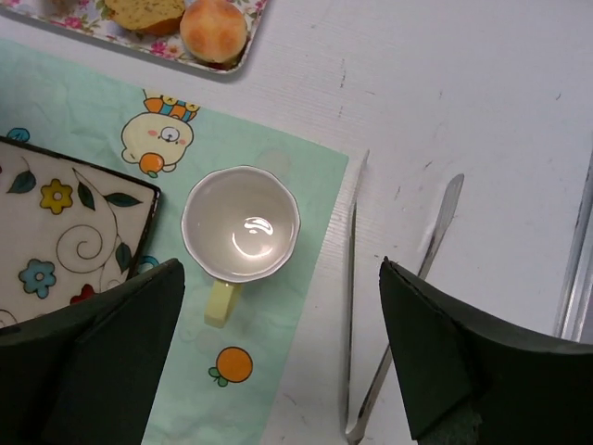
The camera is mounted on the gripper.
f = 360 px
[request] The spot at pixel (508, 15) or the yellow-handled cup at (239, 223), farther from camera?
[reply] The spot at pixel (508, 15).
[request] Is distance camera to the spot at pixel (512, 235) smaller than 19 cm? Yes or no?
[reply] No.
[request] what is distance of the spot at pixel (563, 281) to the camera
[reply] 36.7 cm.
